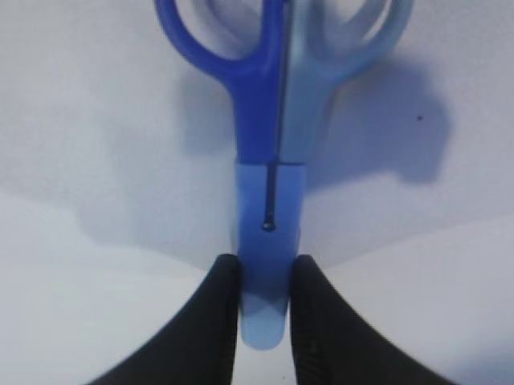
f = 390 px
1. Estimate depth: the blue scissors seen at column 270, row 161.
About 9.5 centimetres.
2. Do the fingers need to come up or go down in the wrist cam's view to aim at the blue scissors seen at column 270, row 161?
Up.
